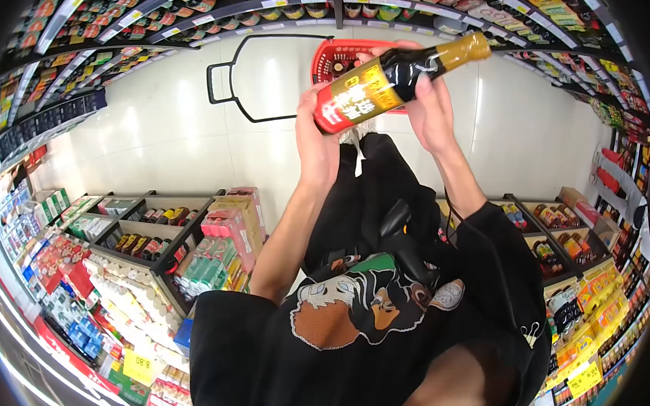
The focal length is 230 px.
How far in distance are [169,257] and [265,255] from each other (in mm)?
871

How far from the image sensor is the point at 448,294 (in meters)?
0.243

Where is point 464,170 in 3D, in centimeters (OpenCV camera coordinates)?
(20.0, -4.6, 28.1)

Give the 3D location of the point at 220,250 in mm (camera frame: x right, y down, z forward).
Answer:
(-506, 229, 1010)

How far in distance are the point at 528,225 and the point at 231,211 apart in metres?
1.855

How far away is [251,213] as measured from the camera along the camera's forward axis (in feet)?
4.099

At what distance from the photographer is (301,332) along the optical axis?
21.5cm

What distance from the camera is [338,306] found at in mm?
244

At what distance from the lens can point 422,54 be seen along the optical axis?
0.205 metres

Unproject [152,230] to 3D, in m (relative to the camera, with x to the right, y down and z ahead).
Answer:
(-1.110, 0.182, 1.167)

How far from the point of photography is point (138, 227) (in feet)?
3.825

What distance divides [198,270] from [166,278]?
19.0cm

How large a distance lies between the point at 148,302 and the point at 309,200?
99.0cm

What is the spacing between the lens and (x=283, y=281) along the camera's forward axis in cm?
39.1

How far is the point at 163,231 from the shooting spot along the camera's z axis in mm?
1180

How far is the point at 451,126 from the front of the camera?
0.242 m
